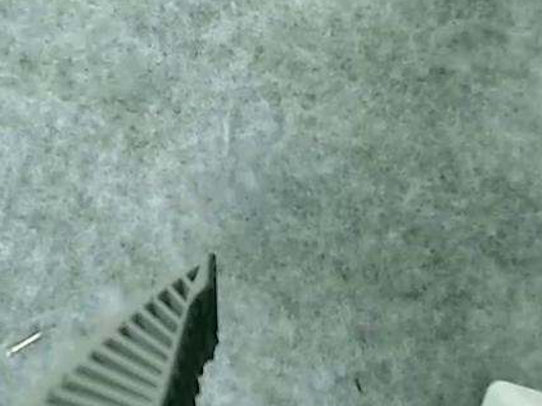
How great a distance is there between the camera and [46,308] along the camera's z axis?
0.459 feet

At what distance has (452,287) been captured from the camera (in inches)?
5.55

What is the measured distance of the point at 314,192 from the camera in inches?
5.40

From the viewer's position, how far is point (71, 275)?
139 mm

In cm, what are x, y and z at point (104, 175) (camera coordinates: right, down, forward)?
(-3.9, -0.6, 13.6)

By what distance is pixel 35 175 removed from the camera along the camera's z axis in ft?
0.44

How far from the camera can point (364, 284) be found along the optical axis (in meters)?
0.14

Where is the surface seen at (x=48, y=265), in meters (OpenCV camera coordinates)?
(-0.052, 0.015, 0.138)

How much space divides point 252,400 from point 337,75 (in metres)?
0.08

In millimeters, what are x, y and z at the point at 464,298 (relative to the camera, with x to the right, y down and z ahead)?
(46, 23, 141)

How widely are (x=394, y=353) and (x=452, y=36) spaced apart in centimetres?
7.7

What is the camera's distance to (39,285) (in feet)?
0.46

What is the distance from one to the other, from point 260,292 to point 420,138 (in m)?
0.05

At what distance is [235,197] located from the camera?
0.449 feet

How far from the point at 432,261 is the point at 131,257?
7.1 centimetres

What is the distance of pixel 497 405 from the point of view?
141 mm

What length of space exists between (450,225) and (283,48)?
5.7 centimetres

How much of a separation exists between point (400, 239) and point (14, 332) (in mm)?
94
